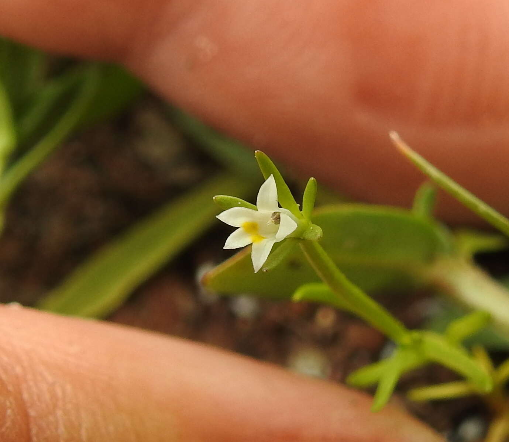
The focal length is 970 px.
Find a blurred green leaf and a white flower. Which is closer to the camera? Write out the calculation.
Blurred green leaf: at (350, 248), depth ≈ 7.6 cm
White flower: at (259, 224), depth ≈ 5.6 cm
Comparison: 5.6 < 7.6
Closer to the camera: white flower
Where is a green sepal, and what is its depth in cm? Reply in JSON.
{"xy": [279, 183], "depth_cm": 5.6}
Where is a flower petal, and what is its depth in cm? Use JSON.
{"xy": [237, 216], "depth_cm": 5.5}
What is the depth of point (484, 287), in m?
0.081
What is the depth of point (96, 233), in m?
0.099
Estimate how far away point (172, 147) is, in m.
0.101
